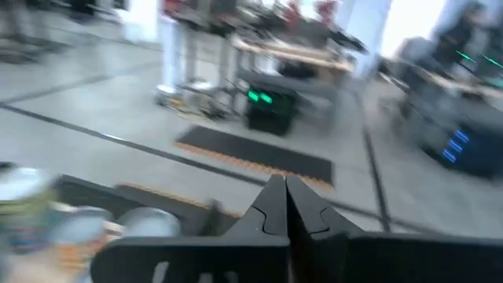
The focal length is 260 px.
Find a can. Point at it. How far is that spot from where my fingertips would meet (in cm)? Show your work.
Where the fingertips would meet: at (280, 188), depth: about 10.9 cm
Can: at (27, 192), depth: about 32.7 cm
Ahead = object depth - fingertip depth = 32.7 - 10.9 = 21.8 cm
Right of the fingertips: about -30.5 cm
Down from the fingertips: about 4.3 cm
Total distance = sqrt(ahead^2 + right^2 + down^2) = sqrt(21.8^2 + (-30.5)^2 + 4.3^2) = 37.7 cm
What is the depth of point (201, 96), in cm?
323.2
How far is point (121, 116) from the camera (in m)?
2.600
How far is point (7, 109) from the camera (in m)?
2.329
